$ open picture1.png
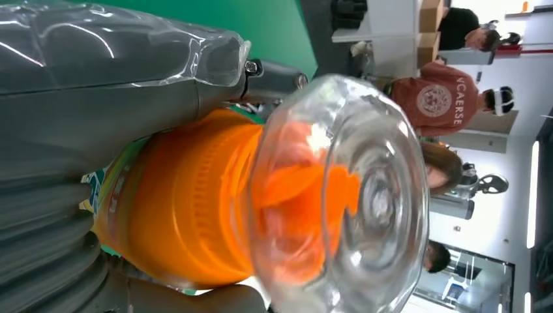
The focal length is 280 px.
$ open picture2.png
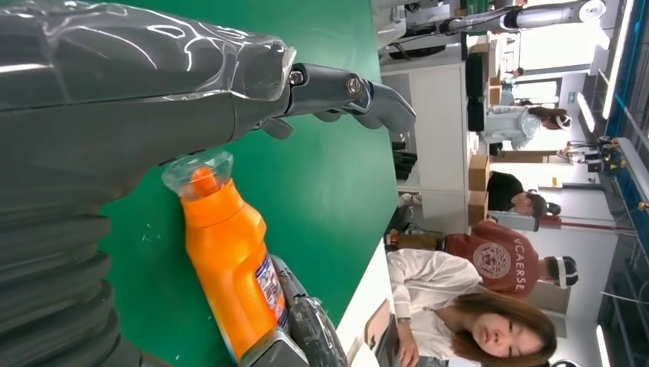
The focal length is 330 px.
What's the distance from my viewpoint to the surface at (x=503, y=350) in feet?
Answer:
Measured from the camera, the surface at (x=503, y=350) is 4 ft away.
